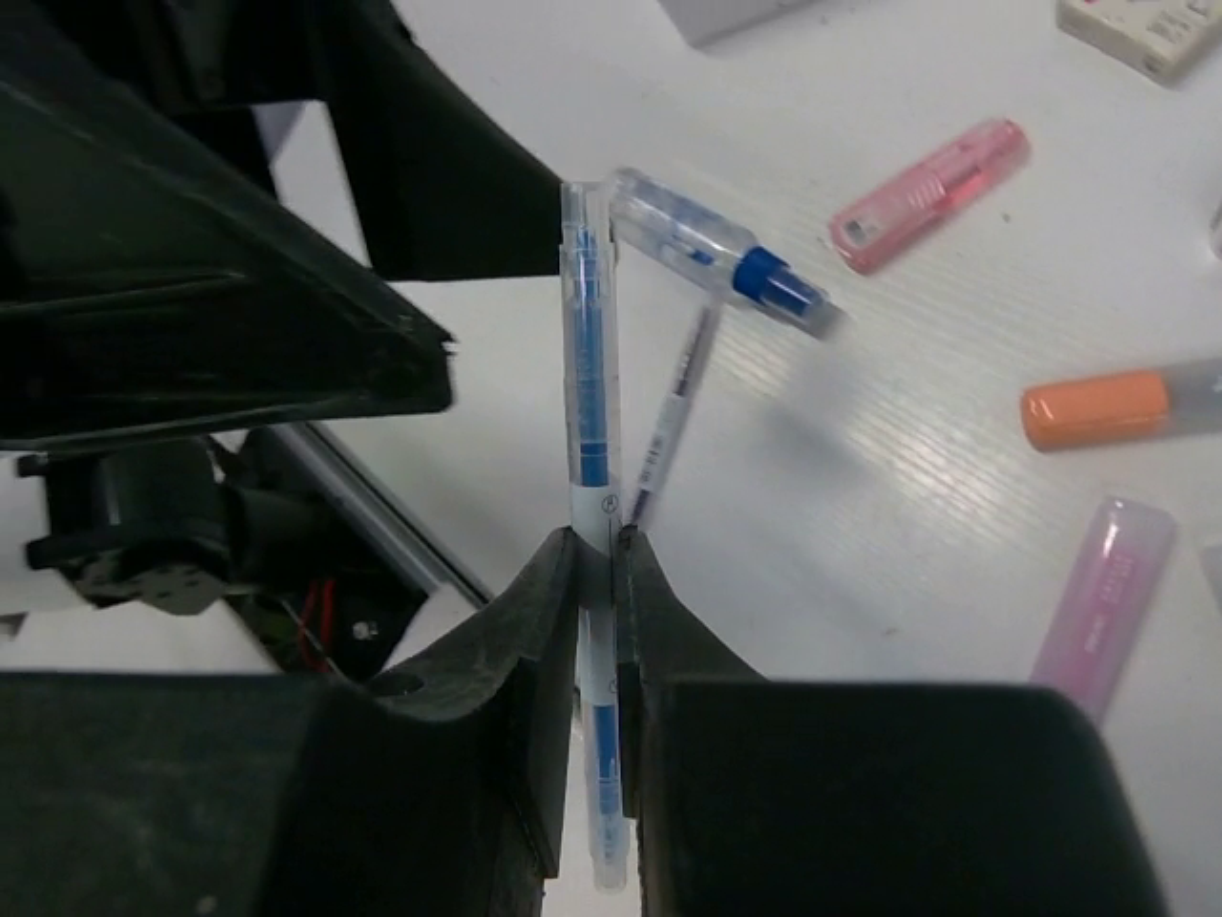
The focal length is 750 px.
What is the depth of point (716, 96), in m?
0.389
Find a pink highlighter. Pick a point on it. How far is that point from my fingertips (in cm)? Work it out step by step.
Where the fingertips would meet: at (598, 549), depth ≈ 14.9 cm
Pink highlighter: at (875, 228), depth ≈ 32.3 cm
Ahead = object depth - fingertip depth = 32.3 - 14.9 = 17.4 cm
Right of the fingertips ≈ 11.3 cm
Down from the fingertips ≈ -11.6 cm
Distance = sqrt(ahead^2 + right^2 + down^2) = sqrt(17.4^2 + 11.3^2 + (-11.6)^2) = 23.8 cm
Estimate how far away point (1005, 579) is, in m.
0.287
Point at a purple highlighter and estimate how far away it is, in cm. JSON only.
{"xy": [1127, 545], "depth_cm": 26.2}
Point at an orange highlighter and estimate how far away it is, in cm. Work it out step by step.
Position in the image: (1173, 400)
Edges: (1119, 372), (1127, 438)
Span in pixels = sqrt((1127 - 1119)^2 + (438 - 372)^2) = 66 px
Physical span ≈ 2.4 cm
Depth = focal length * physical span / span in pixels = 750 * 2.4 / 66 = 27.3 cm
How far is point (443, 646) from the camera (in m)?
0.088
